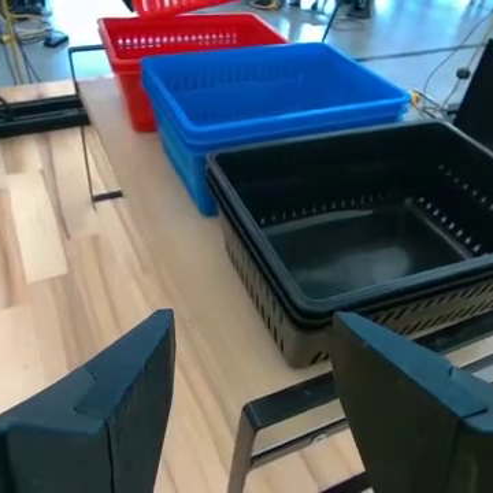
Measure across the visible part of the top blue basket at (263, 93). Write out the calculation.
Physical size ≈ 15.8 cm
Opposite edges: (155, 105), (389, 82)
Apparent size = √((389 − 155)² + (105 − 82)²) = 235 px
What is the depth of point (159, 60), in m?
0.318
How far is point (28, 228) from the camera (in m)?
0.507
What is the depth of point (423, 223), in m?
0.278
